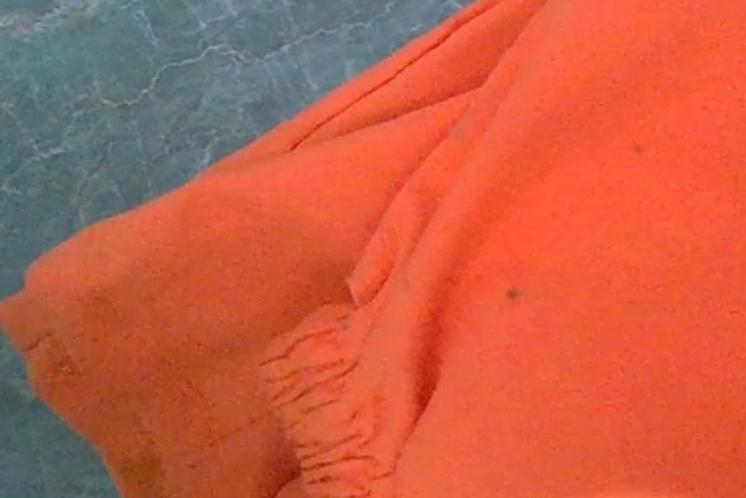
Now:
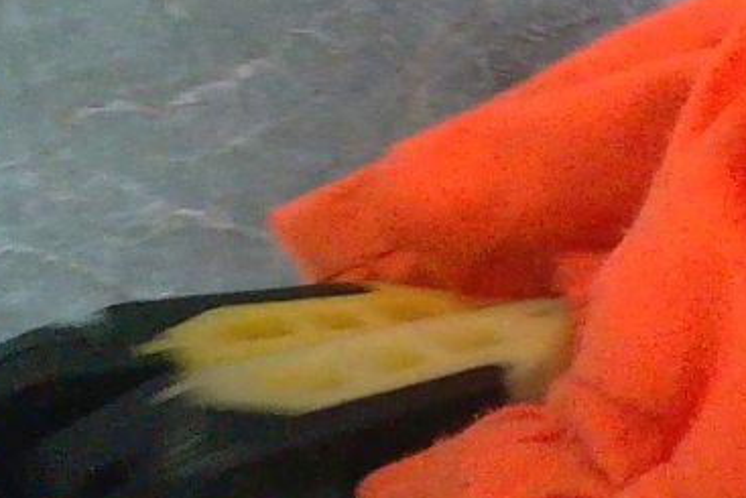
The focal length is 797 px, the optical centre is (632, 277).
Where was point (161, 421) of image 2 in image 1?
out of view
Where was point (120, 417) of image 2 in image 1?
out of view
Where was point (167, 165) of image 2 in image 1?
out of view
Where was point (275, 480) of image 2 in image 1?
out of view
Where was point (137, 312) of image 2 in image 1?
out of view
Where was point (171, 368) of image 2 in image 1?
out of view
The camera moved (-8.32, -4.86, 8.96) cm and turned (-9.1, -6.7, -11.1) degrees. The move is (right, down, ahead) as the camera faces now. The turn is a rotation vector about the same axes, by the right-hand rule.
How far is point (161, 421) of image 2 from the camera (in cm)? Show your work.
In image 1: out of view, so can't triangulate
Depth ≈ 8.2 cm
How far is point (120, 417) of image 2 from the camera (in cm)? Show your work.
In image 1: out of view, so can't triangulate
Depth ≈ 8.3 cm
